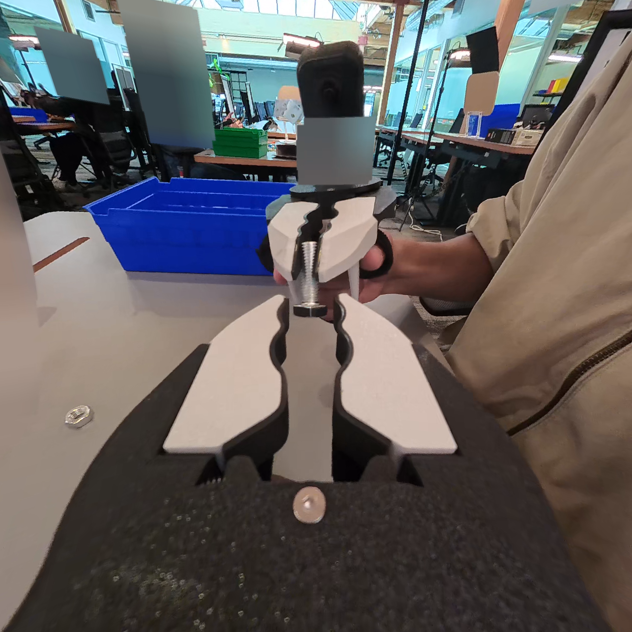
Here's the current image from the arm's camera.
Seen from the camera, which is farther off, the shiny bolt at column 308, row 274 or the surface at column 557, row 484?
surface at column 557, row 484
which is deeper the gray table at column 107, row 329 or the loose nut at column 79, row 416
gray table
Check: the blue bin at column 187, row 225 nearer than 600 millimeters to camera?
Yes
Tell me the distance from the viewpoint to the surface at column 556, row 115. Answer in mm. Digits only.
629
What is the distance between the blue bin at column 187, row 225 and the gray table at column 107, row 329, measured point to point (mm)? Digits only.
170
